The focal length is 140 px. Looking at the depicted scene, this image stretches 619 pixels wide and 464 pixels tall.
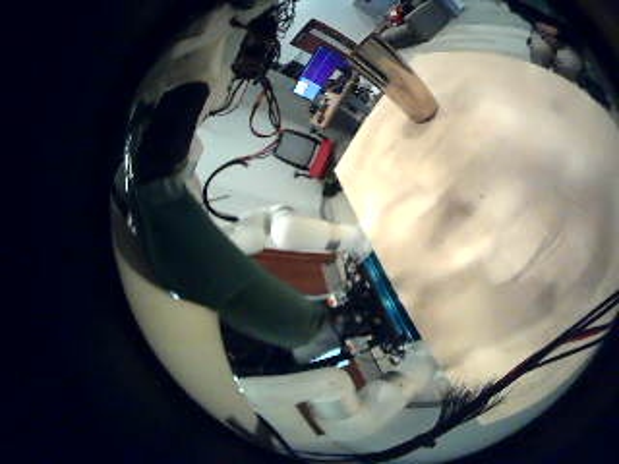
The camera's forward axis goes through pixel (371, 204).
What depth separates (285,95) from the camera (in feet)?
5.56

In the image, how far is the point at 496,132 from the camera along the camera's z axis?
0.24 meters

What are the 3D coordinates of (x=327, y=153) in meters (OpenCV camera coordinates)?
(-0.512, -0.585, 1.589)

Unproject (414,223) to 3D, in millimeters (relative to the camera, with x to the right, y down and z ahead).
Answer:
(107, 48, 353)

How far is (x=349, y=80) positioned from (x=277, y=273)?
2115 millimetres

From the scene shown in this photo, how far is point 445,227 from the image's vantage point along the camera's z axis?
29.4 centimetres

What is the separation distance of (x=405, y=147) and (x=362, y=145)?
0.802 ft

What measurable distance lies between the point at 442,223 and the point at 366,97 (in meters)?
2.37

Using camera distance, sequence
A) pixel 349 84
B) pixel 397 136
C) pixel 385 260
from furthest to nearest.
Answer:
1. pixel 349 84
2. pixel 397 136
3. pixel 385 260

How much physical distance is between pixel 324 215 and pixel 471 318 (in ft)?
7.79

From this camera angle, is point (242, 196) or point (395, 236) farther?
point (242, 196)

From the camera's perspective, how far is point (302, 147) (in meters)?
1.80

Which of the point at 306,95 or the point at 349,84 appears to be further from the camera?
the point at 306,95

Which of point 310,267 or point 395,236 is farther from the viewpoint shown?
point 310,267

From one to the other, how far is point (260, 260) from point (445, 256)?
1.82m

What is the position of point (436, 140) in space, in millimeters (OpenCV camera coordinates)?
(174, -173, 354)

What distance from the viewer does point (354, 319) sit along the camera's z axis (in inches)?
21.03

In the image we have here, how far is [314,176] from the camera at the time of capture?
1701mm

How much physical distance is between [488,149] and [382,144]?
1.185 feet

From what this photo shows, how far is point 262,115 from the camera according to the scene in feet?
5.42

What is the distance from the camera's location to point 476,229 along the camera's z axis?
244mm

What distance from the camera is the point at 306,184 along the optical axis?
237.6cm

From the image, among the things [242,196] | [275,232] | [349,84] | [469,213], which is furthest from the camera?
[242,196]
